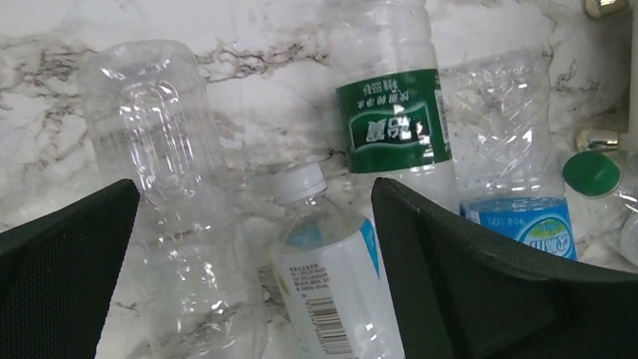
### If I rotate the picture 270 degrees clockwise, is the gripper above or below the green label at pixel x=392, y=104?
below

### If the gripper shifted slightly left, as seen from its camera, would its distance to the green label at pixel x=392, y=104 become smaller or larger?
larger

